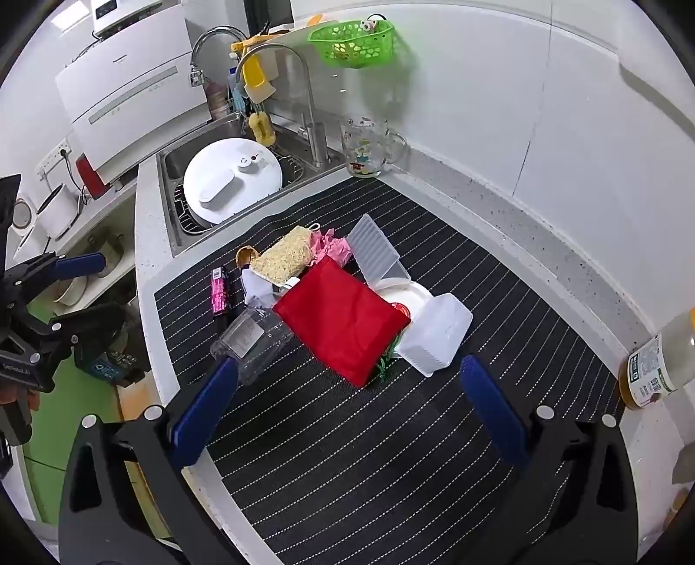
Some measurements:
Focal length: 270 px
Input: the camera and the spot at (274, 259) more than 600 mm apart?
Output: no
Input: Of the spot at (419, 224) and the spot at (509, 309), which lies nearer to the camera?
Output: spot at (509, 309)
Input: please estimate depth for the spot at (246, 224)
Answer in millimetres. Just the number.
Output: 427
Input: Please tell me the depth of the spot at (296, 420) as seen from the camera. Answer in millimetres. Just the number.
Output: 244
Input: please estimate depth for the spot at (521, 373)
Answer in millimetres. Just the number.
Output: 243
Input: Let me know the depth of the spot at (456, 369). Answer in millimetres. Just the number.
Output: 260
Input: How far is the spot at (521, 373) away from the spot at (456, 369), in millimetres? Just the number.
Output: 83
